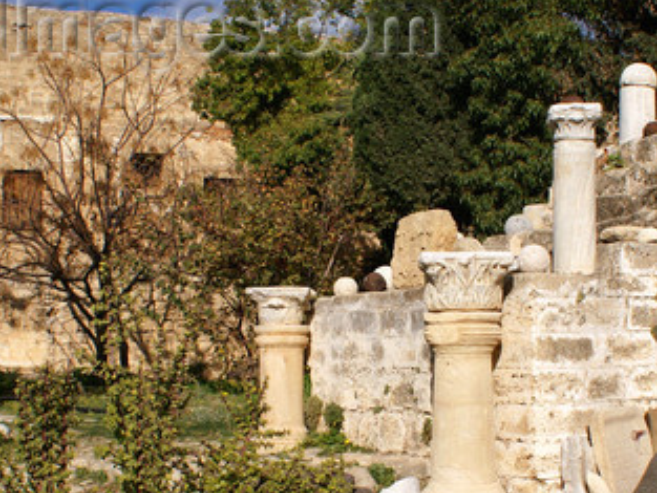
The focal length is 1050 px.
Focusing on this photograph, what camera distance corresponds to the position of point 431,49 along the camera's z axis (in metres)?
14.9

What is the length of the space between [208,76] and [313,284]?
615 centimetres

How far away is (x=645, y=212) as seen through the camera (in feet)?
27.4

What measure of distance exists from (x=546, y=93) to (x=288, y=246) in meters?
4.18

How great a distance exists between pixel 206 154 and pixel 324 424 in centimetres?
1078

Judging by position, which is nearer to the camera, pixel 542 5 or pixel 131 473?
pixel 131 473

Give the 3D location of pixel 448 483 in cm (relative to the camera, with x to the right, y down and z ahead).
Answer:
(65, 129, 560)

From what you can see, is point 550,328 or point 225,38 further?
point 225,38

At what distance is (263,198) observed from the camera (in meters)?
14.3

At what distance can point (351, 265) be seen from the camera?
14939 mm

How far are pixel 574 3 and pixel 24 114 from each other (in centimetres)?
948

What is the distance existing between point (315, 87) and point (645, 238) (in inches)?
470

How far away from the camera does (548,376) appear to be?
577 centimetres

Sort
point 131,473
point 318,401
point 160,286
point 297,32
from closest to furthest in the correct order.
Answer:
1. point 131,473
2. point 318,401
3. point 160,286
4. point 297,32

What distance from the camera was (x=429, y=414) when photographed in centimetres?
777

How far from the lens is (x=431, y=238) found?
852 centimetres

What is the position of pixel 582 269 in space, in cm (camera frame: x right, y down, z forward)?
(150, 14, 611)

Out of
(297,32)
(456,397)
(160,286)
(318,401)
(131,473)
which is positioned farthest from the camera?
(297,32)

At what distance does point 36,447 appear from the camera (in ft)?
11.3

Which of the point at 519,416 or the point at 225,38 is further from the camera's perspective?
the point at 225,38

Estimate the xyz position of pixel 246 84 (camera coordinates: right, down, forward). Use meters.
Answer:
(-1.40, -2.77, 18.20)

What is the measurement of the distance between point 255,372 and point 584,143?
24.7ft

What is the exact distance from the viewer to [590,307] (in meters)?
5.92
